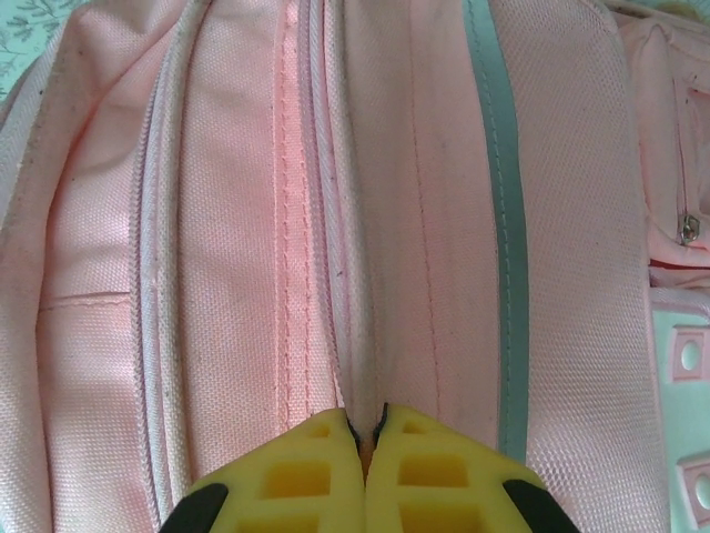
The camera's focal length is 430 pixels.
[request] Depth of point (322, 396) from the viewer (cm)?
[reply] 9.6 centimeters
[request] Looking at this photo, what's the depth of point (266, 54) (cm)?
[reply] 11.3 centimeters
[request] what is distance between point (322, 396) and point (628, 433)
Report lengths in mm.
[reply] 87 millimeters
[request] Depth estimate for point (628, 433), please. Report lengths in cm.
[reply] 11.8 centimeters
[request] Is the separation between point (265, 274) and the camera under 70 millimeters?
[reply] nope
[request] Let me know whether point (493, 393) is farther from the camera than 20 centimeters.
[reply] nope
